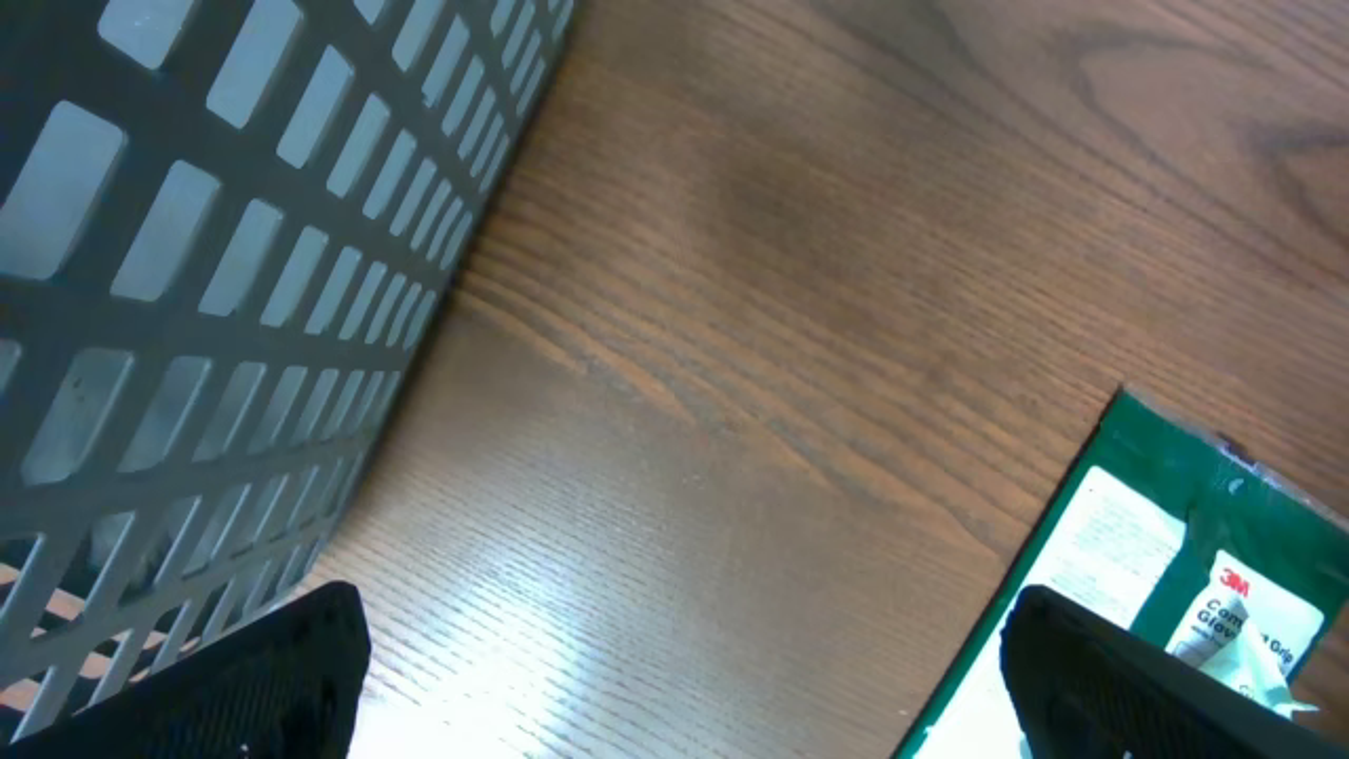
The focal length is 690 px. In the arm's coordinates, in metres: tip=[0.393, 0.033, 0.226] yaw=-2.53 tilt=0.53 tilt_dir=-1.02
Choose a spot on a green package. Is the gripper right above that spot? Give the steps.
Green package: pixel (1172, 530)
Where the gripper would land: (659, 488)
Gap right in the image ≈ 0.245 m
Gap up in the image ≈ -0.018 m
Image right, in the arm's axes = (cos(yaw), sin(yaw)) = (cos(-2.53), sin(-2.53)) = (-0.819, -0.574)
Image up, in the arm's axes = (-sin(yaw), cos(yaw)) = (0.574, -0.819)
Move = gap right × image right + gap up × image up = 0.245 × (-0.819, -0.574) + (-0.018) × (0.574, -0.819) = (-0.211, -0.126) m
Target = tip + move = (0.393, 0.033) + (-0.211, -0.126) = (0.182, -0.093) m
Length of the move = √((-0.211)² + (-0.126)²) = 0.246 m
Lined up (within 0.02 m)? 0.246 ≥ 0.02, so no
